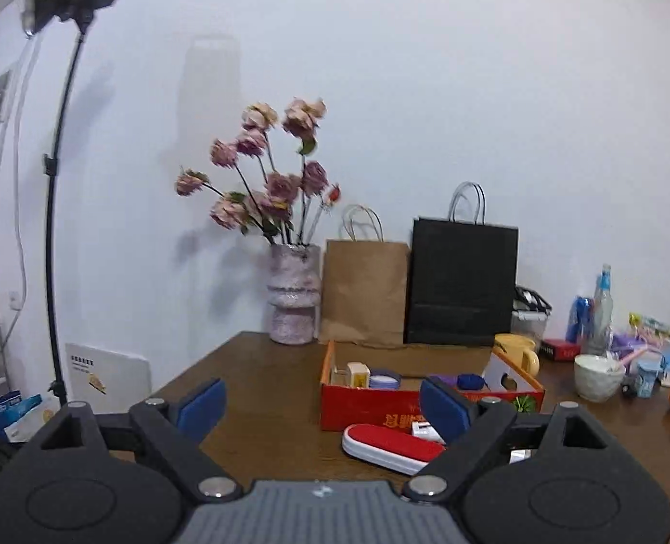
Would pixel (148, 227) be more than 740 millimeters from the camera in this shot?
yep
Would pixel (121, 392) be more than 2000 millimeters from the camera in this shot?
nope
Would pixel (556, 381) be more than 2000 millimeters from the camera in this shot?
nope
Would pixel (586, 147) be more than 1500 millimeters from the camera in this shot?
nope
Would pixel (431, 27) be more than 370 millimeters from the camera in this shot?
yep
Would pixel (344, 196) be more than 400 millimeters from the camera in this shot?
yep
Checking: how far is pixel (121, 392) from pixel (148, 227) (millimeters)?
595 millimeters
